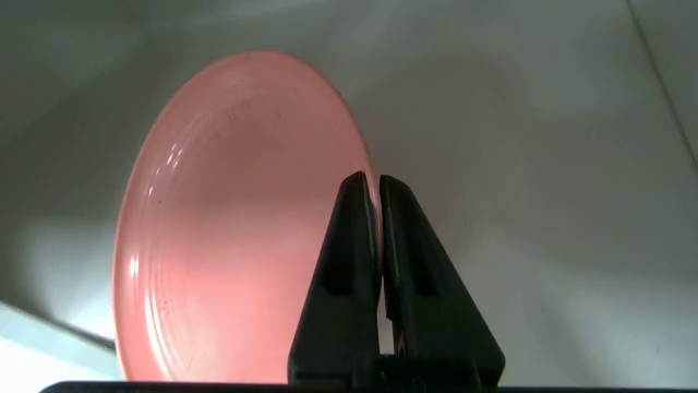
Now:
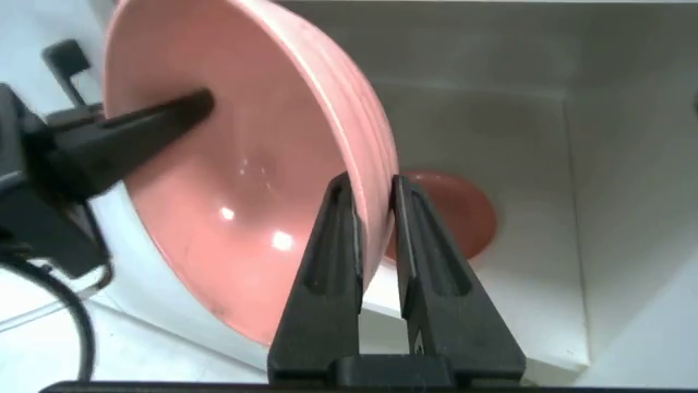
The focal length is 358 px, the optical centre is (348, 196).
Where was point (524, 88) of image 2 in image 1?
out of view
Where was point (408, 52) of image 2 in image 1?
out of view
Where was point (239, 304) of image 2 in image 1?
out of view
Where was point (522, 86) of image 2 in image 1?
out of view
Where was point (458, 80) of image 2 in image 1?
out of view
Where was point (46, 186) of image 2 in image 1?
out of view
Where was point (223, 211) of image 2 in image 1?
out of view
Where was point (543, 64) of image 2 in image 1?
out of view
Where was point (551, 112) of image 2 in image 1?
out of view
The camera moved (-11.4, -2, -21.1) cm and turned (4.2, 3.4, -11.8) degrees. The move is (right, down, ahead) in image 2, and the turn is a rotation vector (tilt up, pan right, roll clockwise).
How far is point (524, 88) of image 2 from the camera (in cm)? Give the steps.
Match in image 1: out of view, so can't triangulate
Estimated depth ≈ 64.4 cm
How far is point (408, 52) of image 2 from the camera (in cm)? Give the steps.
Match in image 1: out of view, so can't triangulate
Estimated depth ≈ 68.5 cm
